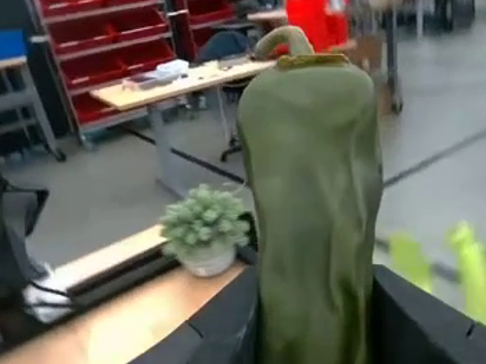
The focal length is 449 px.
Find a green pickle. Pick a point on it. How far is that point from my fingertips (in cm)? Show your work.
Where the fingertips would meet: pixel (311, 282), depth ≈ 10.9 cm
Green pickle: pixel (306, 218), depth ≈ 9.1 cm
Forward = object depth - fingertip depth = 9.1 - 10.9 = -1.8 cm
Right of the fingertips ≈ -0.3 cm
Down from the fingertips ≈ -1.6 cm
Distance = √(forward² + right² + down²) = √((-1.8)² + (-0.3)² + (-1.6)²) = 2.4 cm
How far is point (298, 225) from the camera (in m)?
0.091
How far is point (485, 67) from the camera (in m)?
4.742
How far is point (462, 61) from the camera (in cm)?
511.6
